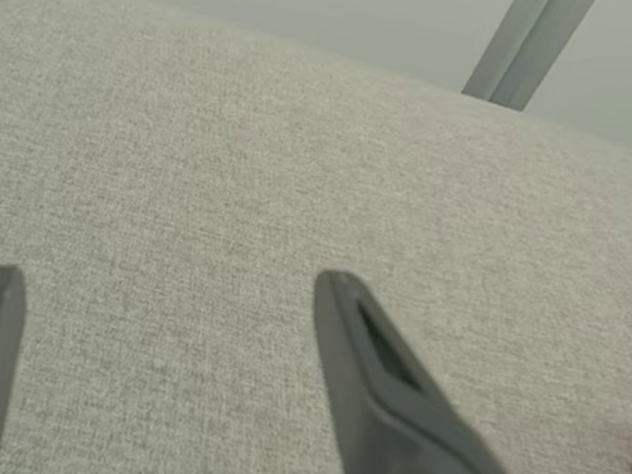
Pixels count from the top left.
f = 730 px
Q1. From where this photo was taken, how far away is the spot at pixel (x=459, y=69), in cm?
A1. 79.1 centimeters

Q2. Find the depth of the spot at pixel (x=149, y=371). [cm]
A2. 19.9 centimeters

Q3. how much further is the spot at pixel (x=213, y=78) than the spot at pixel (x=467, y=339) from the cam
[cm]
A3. 8.6 centimeters

